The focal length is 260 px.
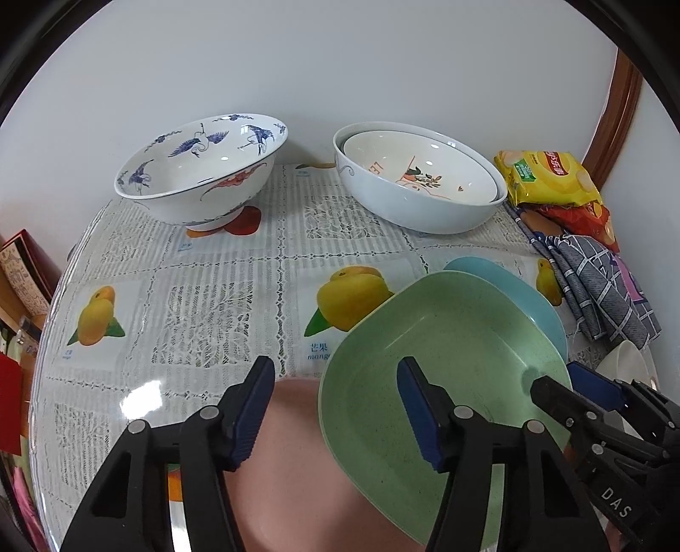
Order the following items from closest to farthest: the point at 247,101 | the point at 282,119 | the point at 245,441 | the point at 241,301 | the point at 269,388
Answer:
the point at 245,441
the point at 269,388
the point at 241,301
the point at 247,101
the point at 282,119

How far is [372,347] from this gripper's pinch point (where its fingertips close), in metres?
0.020

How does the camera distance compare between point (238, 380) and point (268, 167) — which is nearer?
point (238, 380)

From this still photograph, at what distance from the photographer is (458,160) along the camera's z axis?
0.920 ft

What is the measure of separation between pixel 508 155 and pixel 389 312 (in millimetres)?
367

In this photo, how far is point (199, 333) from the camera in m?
0.176

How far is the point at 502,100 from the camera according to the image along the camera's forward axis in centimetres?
26.3

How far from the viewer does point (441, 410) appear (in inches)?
2.92

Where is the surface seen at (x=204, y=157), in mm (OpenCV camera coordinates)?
(-162, -170, 260)

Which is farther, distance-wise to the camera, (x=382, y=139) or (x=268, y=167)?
(x=382, y=139)

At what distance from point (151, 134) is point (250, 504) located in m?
0.417

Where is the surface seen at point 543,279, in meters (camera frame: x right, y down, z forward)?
(0.243, -0.019, 0.236)

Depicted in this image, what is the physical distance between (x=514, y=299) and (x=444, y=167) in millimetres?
199

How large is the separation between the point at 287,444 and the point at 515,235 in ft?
1.138

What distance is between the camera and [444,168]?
0.968ft

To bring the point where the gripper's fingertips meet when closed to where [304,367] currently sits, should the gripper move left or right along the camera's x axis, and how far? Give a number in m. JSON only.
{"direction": "left", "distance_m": 0.021}

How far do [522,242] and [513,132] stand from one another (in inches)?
8.98

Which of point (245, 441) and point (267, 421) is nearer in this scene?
point (245, 441)

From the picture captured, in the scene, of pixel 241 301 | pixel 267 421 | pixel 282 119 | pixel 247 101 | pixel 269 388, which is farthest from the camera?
pixel 282 119

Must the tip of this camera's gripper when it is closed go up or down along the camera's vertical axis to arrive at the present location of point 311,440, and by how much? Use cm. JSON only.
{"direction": "down", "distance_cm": 5.0}

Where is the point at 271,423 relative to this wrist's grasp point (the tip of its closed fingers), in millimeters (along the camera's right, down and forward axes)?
(-37, 40, 6)

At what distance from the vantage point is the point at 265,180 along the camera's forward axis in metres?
0.222

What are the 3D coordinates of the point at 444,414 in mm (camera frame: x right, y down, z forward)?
(35, 38, 72)

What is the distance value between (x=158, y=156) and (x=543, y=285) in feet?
1.542

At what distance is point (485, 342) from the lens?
5.73 inches

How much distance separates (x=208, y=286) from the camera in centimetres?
20.1

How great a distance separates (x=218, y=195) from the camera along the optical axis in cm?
17.8
